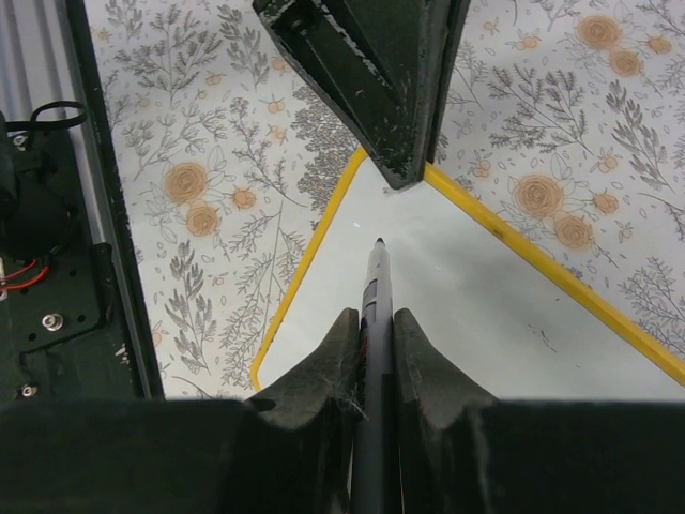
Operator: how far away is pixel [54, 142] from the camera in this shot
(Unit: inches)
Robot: Pixel [54, 142] sits about 17.3 inches away.
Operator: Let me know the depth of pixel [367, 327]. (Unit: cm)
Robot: Estimated at 12.9 centimetres.
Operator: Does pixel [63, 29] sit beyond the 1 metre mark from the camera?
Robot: no
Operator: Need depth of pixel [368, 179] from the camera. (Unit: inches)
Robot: Somewhere near 8.4 inches.
